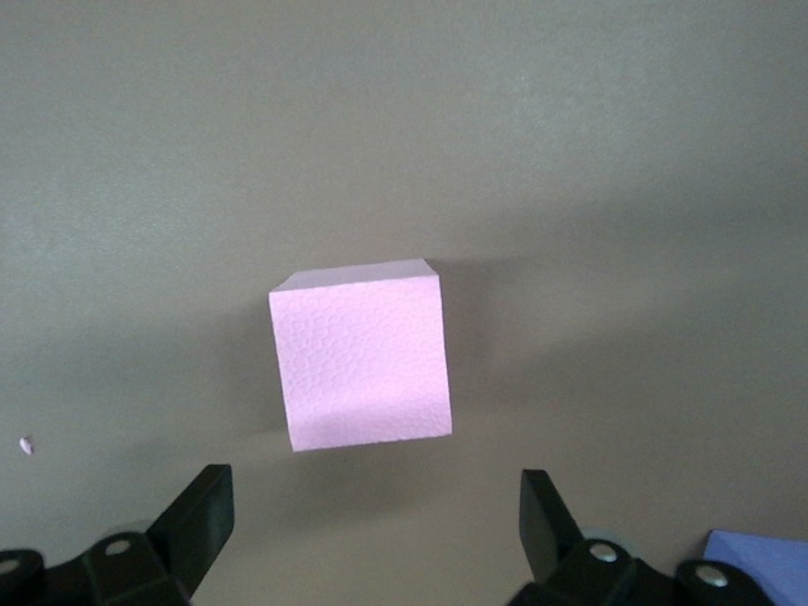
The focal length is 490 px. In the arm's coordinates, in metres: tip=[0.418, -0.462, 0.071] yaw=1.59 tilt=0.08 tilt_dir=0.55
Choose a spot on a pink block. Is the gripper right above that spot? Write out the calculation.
Pink block: pixel (357, 328)
Where the gripper would land: (380, 410)
Offset right in the image ~ -0.005 m
Offset up in the image ~ 0.053 m
Image right, in the arm's axes = (cos(yaw), sin(yaw)) = (cos(1.59), sin(1.59)) = (-0.019, 1.000)
Image up, in the arm's axes = (-sin(yaw), cos(yaw)) = (-1.000, -0.019)
Move = offset right * image right + offset up * image up = -0.005 * (-0.019, 1.000) + 0.053 * (-1.000, -0.019) = (-0.053, -0.006) m
Goal = tip + move = (0.418, -0.462) + (-0.053, -0.006) = (0.365, -0.468) m
Distance to move = sqrt((-0.053)**2 + (-0.006)**2) = 0.053 m
Lined up (within 0.02 m)? 0.053 >= 0.02, so no
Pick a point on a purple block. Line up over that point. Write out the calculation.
Purple block: pixel (775, 562)
Where the gripper would land: (380, 410)
Offset right in the image ~ 0.195 m
Offset up in the image ~ -0.082 m
Image right, in the arm's axes = (cos(yaw), sin(yaw)) = (cos(1.59), sin(1.59)) = (-0.019, 1.000)
Image up, in the arm's axes = (-sin(yaw), cos(yaw)) = (-1.000, -0.019)
Move = offset right * image right + offset up * image up = 0.195 * (-0.019, 1.000) + (-0.082) * (-1.000, -0.019) = (0.078, 0.197) m
Goal = tip + move = (0.418, -0.462) + (0.078, 0.197) = (0.496, -0.265) m
Distance to move = sqrt(0.078**2 + 0.197**2) = 0.212 m
Lined up before moving (within 0.02 m)? 0.212 >= 0.02, so no
